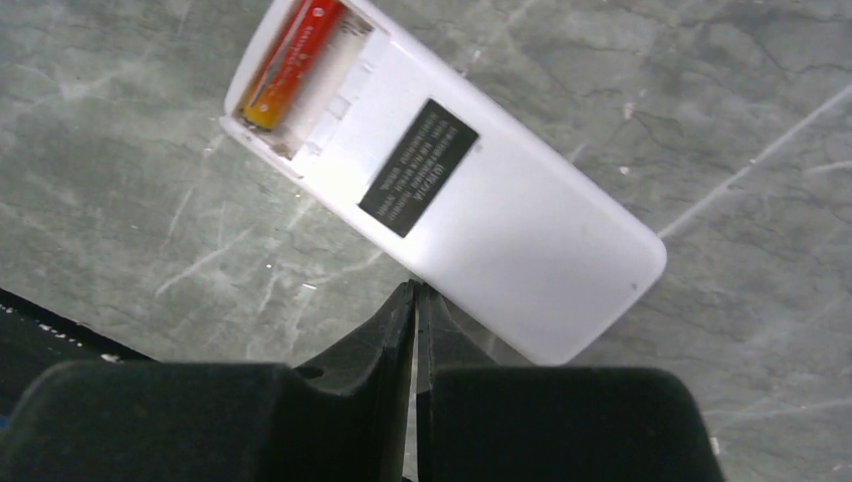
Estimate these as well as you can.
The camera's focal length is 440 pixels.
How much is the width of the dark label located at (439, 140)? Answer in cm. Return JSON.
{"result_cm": 1.6}
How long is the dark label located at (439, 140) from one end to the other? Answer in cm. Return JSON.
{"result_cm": 3.6}
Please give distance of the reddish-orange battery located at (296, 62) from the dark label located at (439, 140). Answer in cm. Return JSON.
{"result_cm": 4.5}
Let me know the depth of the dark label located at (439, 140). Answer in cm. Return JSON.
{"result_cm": 11.9}
